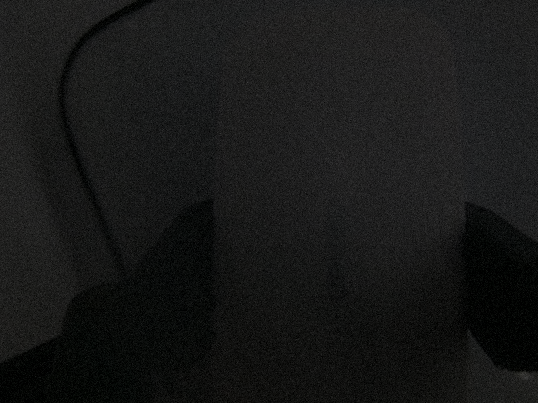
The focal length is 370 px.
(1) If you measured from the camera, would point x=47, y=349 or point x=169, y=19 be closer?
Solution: point x=47, y=349
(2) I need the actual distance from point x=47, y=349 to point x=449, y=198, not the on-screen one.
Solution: about 8 cm
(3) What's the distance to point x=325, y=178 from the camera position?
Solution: about 8 cm
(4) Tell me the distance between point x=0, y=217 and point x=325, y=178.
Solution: about 12 cm
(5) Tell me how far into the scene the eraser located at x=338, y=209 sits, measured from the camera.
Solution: about 8 cm
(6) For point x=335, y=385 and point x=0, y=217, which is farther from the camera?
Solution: point x=0, y=217
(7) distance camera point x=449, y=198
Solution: about 8 cm
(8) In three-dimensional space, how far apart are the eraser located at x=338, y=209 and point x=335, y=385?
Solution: about 4 cm
